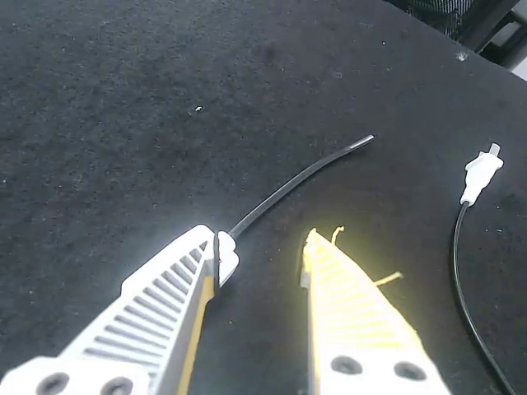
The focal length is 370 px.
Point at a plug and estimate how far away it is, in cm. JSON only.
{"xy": [483, 166], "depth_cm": 26.7}
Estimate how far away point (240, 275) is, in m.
0.183
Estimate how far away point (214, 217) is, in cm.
19.1
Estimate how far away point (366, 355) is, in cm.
7.6
